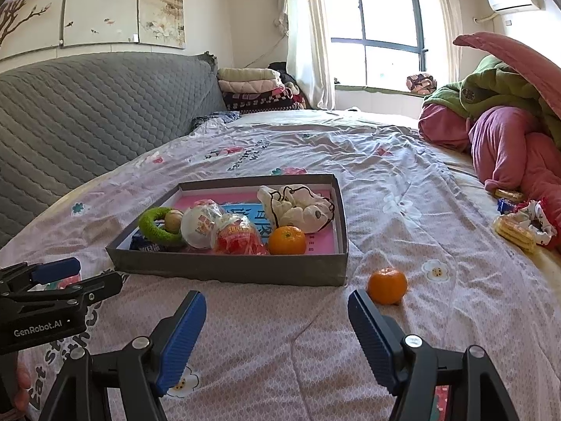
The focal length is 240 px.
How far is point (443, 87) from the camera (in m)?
0.724
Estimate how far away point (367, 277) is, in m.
0.231
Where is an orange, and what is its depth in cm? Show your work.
Pixel: (288, 240)
Opposite edges: (268, 240), (306, 240)
Size in pixels = 306 − 268 = 38 px
True size ≈ 3.9 cm
Depth = focal length × true size ÷ size in pixels = 240 × 3.9 ÷ 38 = 24.6 cm
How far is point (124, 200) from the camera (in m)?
0.445
